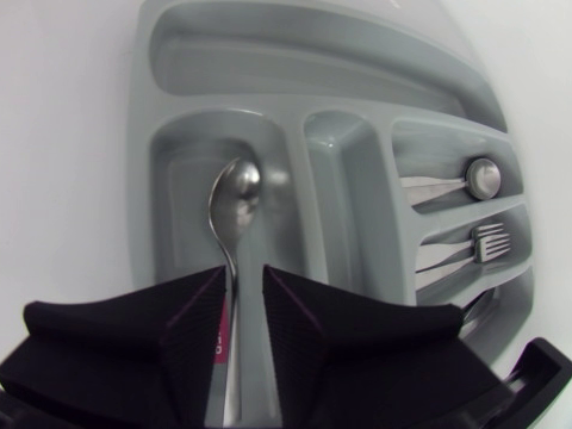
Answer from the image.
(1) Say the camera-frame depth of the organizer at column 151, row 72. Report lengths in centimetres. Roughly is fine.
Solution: 10
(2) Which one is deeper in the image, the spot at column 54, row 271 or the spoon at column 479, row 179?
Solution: spoon at column 479, row 179
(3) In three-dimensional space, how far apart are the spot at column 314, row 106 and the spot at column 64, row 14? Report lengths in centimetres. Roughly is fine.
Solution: 20
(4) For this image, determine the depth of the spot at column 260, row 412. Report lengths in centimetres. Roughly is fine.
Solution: 12
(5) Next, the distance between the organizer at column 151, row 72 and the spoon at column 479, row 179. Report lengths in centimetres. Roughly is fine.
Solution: 29
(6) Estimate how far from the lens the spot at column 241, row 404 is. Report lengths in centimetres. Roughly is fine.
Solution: 12
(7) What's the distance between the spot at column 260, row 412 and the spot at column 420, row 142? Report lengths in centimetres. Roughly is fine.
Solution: 20
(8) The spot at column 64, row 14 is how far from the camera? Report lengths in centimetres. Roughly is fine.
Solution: 11
